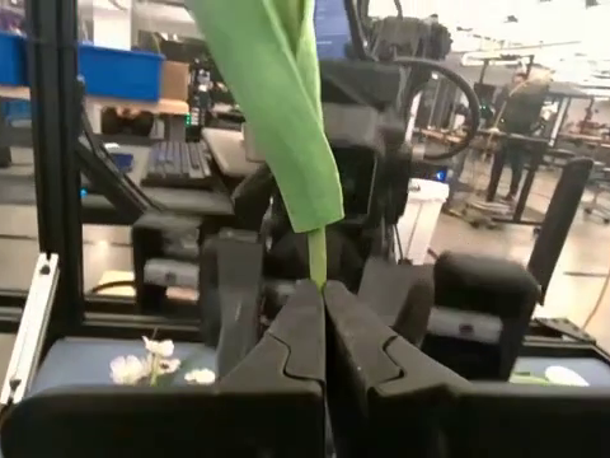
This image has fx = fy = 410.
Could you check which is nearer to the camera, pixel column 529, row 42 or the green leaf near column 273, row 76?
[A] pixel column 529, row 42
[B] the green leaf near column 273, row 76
B
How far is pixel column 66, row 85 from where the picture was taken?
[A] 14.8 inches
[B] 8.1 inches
A
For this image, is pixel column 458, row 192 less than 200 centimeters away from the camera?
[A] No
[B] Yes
A
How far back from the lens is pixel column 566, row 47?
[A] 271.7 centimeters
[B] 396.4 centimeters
B
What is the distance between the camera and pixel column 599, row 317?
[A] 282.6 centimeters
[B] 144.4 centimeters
A
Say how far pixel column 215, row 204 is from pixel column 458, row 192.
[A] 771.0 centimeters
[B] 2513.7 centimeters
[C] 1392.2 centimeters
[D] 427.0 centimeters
D
